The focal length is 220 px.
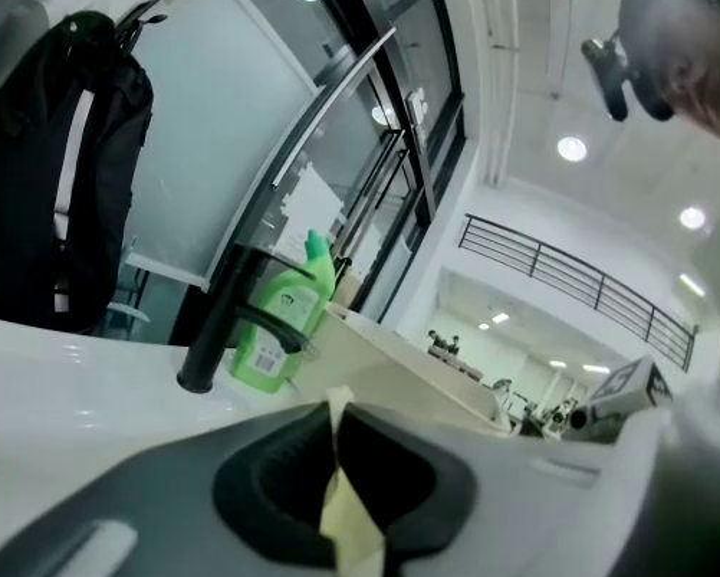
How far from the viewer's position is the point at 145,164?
52.6cm

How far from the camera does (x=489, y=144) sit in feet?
11.79

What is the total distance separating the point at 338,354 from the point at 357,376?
1.66 inches

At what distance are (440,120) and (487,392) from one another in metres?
3.77

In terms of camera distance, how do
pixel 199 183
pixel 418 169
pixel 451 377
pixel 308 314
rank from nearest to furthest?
pixel 308 314, pixel 451 377, pixel 199 183, pixel 418 169

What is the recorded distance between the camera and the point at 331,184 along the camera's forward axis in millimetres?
1399

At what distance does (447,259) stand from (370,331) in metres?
4.24

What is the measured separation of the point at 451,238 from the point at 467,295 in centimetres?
161.7

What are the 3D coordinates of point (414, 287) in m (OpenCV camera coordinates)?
(0.836, -0.023, 3.302)

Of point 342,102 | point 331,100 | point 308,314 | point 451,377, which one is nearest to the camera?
point 308,314

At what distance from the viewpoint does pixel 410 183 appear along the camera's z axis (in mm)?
2394

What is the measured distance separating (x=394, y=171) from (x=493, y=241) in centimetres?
326.4

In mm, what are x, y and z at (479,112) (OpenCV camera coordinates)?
(2089, -2939, 2906)

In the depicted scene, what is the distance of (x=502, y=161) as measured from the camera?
381.6cm

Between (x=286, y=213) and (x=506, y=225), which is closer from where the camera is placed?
(x=286, y=213)

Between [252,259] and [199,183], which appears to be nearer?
[252,259]

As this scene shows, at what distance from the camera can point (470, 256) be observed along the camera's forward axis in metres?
4.21

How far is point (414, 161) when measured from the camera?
2.18m

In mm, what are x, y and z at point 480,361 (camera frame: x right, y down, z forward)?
(2832, 1675, 4650)

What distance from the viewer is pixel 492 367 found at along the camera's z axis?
454.2cm

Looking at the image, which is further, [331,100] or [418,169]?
[418,169]

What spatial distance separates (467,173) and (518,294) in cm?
238.6

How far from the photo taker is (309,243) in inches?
11.30
